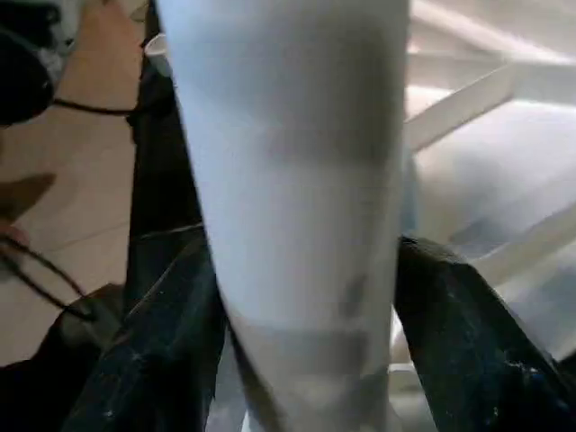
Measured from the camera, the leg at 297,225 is 5.4 cm away.
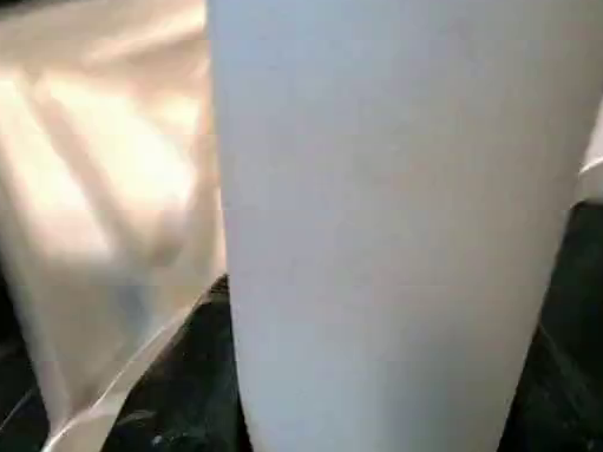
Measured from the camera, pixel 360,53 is 4.3 cm away.
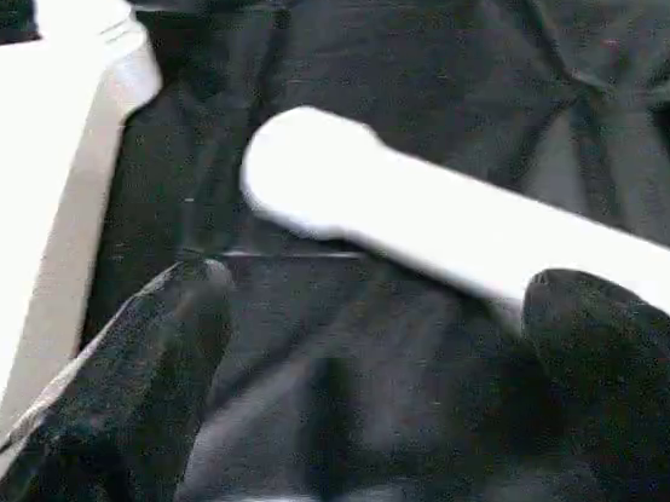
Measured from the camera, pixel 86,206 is 20.3 cm away.
